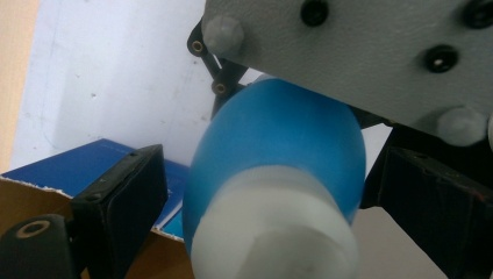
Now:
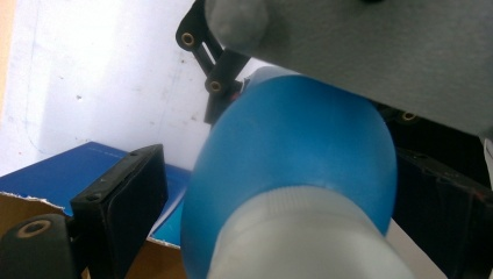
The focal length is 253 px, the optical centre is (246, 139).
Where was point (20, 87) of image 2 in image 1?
[38, 84]
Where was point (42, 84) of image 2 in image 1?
[59, 81]
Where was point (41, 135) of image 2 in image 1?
[55, 131]
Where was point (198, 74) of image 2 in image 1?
[208, 76]
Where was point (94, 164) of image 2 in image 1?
[106, 160]
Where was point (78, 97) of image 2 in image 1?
[92, 95]
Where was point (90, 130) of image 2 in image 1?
[102, 128]
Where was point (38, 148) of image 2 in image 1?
[52, 143]
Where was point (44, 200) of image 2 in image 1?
[60, 191]
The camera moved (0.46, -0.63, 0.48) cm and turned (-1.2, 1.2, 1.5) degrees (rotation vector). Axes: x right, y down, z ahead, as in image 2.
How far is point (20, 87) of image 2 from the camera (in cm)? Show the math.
Match in image 1: (38, 84)
Lens distortion: small
Corrected for the turn = (38, 84) rotated by (1.2, -1.2, -1.5) degrees = (26, 83)
Disparity in x = 26 - 20 = 6 px, too small to triangulate
Depth by eye ≈ 33.4 cm
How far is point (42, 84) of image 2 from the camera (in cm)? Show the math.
Match in image 1: (59, 81)
Lens distortion: small
Corrected for the turn = (59, 81) rotated by (1.2, -1.2, -1.5) degrees = (48, 80)
Disparity in x = 48 - 42 = 6 px, too small to triangulate
Depth by eye ≈ 33.4 cm
